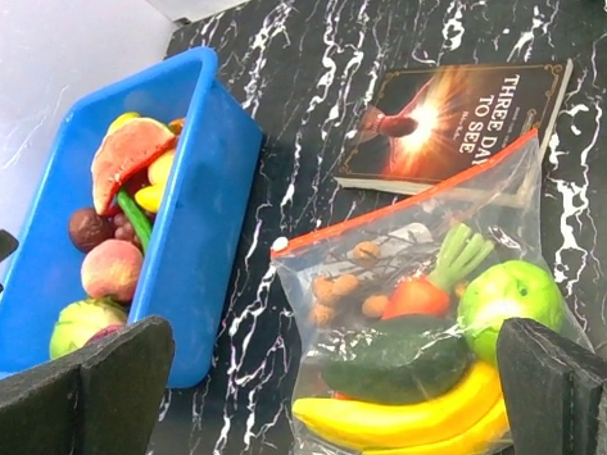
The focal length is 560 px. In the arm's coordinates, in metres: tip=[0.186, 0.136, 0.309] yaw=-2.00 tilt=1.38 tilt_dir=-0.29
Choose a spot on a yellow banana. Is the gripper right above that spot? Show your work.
Yellow banana: pixel (353, 424)
Spot straight below the gripper: (594, 450)
Offset right in the image ≈ -0.132 m
Offset up in the image ≈ 0.019 m
Image right, in the arm's axes = (cos(yaw), sin(yaw)) = (cos(-2.00), sin(-2.00)) = (-0.416, -0.909)
Image up, in the arm's axes = (-sin(yaw), cos(yaw)) = (0.909, -0.416)
Move = offset right * image right + offset up * image up = -0.132 * (-0.416, -0.909) + 0.019 * (0.909, -0.416) = (0.072, 0.112) m
Goal = tip + move = (0.186, 0.136) + (0.072, 0.112) = (0.258, 0.248) m
Length of the move = sqrt(0.072^2 + 0.112^2) = 0.133 m
Lined up (within 0.02 m)? 0.133 >= 0.02, so no
